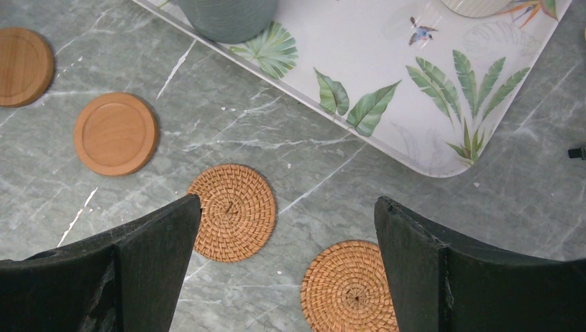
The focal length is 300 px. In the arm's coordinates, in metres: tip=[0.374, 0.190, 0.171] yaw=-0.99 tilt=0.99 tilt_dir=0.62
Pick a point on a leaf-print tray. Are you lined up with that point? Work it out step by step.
Leaf-print tray: pixel (387, 56)
Spot straight below the gripper: (302, 201)
Error right in the image ≈ 0.090 m
Error up in the image ≈ 0.149 m
Image right, in the arm's axes = (cos(yaw), sin(yaw)) = (cos(-0.99), sin(-0.99)) = (0.549, -0.836)
Image up, in the arm's axes = (-sin(yaw), cos(yaw)) = (0.836, 0.549)
Move = error right * image right + error up * image up = 0.090 * (0.549, -0.836) + 0.149 * (0.836, 0.549) = (0.174, 0.007) m
New position = tip + move = (0.374, 0.190) + (0.174, 0.007) = (0.548, 0.197) m
Distance to move = sqrt(0.174^2 + 0.007^2) = 0.174 m
Lined up (within 0.02 m)? 0.174 >= 0.02, so no
